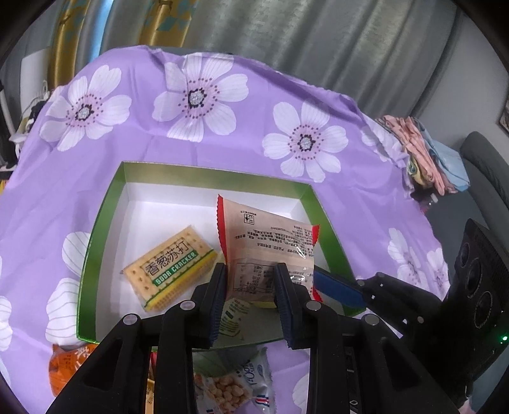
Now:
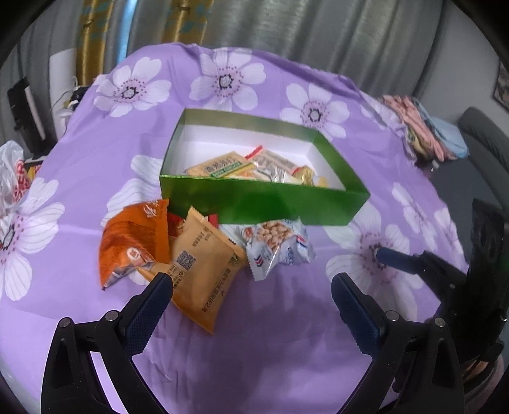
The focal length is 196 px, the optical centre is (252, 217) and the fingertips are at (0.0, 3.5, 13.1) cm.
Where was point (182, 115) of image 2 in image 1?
[119, 171]
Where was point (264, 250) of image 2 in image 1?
[216, 410]
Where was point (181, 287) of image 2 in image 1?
out of view
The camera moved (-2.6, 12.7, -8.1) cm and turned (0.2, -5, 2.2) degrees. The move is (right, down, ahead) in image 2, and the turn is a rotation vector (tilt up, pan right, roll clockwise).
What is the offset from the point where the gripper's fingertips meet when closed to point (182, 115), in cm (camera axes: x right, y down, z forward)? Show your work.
In image 1: (119, 171)
Lens distortion: too large to triangulate
Depth ≈ 27.1 cm
Right of the camera ≈ -11.3 cm
Down from the camera ≈ -16.4 cm
From the fingertips = (right, down, depth) - fingertips = (-11.3, -16.4, 27.1) - (0.0, 3.5, 13.1) = (-11.3, -19.9, 14.0) cm
Would closing now pinch that exact spot? no
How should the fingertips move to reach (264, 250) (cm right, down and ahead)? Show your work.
In image 1: (216, 410)
Lens distortion: too large to triangulate
Depth ≈ 18.2 cm
Right of the camera = (x - centre x) * depth / focal length = (264 - 252) * 18.2 / 196 = 1.1 cm
Down from the camera = (y - centre y) * depth / focal length = (250 - 217) * 18.2 / 196 = 3.1 cm
From the fingertips = (right, down, depth) - fingertips = (1.1, 3.1, 18.2) - (0.0, 3.5, 13.1) = (1.1, -0.4, 5.1) cm
Would closing now pinch that exact spot? no
